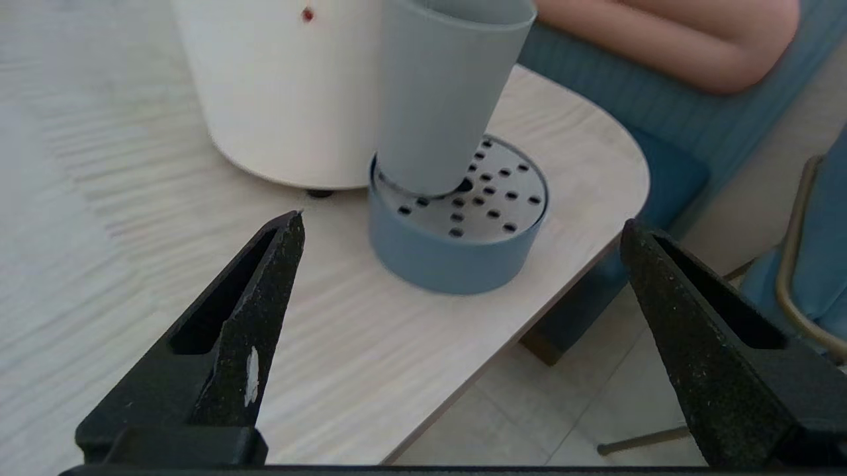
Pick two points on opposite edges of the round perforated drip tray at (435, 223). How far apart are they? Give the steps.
Actual size ≈ 11.7 cm
Opposite edges: (371, 236), (547, 201)
Size in pixels = √((547 - 371)² + (236 - 201)²) = 179 px
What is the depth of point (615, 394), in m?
1.043
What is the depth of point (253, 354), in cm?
9.0
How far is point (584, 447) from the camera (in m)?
0.955
